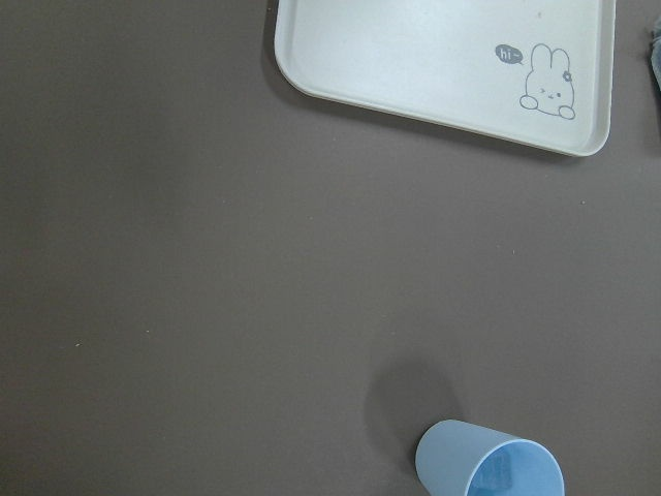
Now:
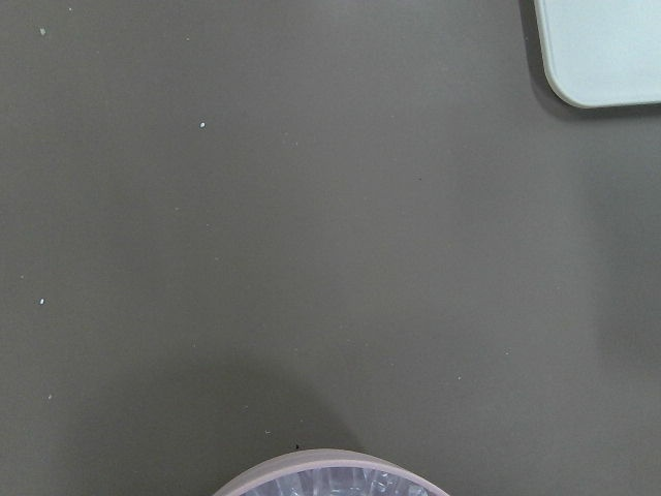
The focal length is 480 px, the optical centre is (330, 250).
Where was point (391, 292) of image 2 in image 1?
[13, 226]
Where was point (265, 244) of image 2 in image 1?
out of view
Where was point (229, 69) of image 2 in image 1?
out of view
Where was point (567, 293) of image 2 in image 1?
[236, 282]
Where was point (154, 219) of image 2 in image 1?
out of view
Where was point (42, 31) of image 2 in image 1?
out of view
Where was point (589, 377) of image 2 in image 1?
[237, 379]
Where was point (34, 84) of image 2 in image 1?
out of view
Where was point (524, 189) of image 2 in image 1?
[216, 158]
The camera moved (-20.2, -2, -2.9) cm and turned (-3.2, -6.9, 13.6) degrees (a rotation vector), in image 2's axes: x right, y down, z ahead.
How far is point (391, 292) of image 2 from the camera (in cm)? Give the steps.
Match in image 1: (13, 226)
Lens distortion: small
Without the rotation = (13, 226) rotated by (3.2, 6.9, -13.6) degrees = (90, 266)
Disparity in x = 90 − 391 = -301 px
Pixels from centre = 90 − 330 = -240 px
Depth = (focal length × move right − pixels from centre × move ahead) / disparity = (480 × (-20.2) − (-240) × (-2.9)) / (-301) = (-9696 − 696) / (-301) = -10392 / (-301) = 34.5 cm
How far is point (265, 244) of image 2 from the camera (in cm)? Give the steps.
Match in image 1: out of view, so can't triangulate
Estimated depth ≈ 33.1 cm
